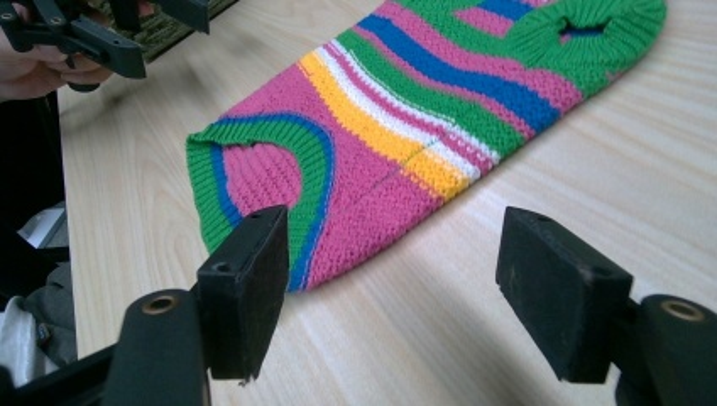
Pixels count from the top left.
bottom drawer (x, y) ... no bottom drawer in view
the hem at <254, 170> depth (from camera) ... 20.8 centimetres
